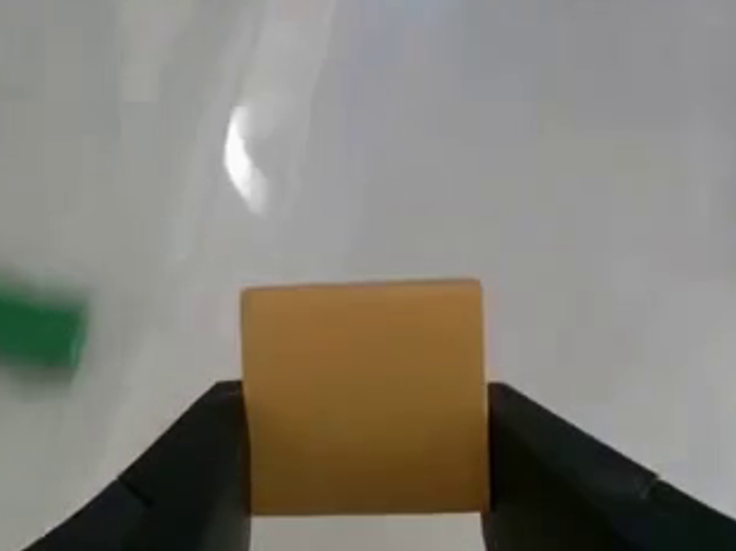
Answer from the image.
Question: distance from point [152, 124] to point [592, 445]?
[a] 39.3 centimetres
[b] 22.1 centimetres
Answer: [b]

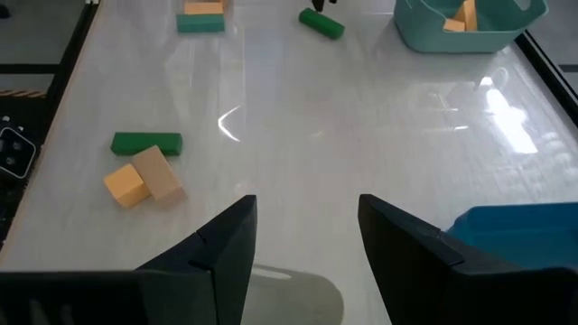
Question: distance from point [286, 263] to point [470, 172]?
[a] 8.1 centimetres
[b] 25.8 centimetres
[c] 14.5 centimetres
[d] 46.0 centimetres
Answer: [b]

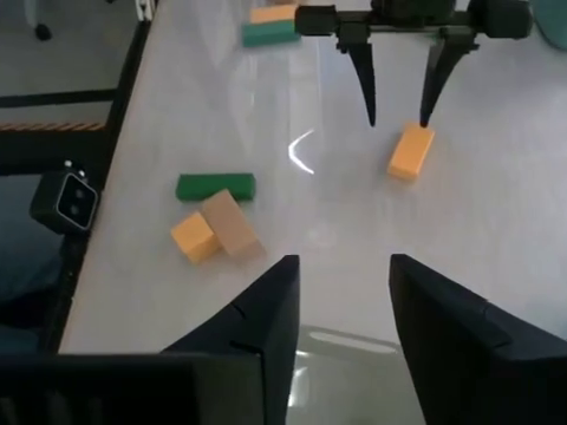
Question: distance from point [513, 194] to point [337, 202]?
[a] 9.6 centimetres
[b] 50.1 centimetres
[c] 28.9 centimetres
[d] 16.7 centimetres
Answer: [d]

